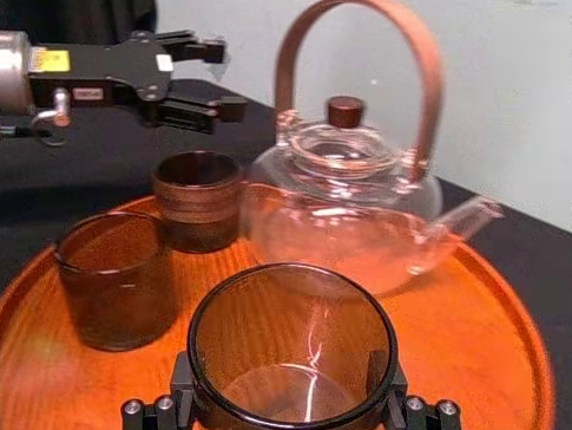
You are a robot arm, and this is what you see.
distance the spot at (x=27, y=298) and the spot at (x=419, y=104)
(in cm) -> Approximately 42.3cm
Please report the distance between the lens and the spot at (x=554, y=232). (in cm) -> Approximately 41.7cm
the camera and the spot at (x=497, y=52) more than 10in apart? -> Yes
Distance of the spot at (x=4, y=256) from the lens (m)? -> Approximately 0.354m
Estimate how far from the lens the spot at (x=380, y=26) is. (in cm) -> Approximately 52.9cm
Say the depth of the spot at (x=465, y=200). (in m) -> Approximately 0.466m
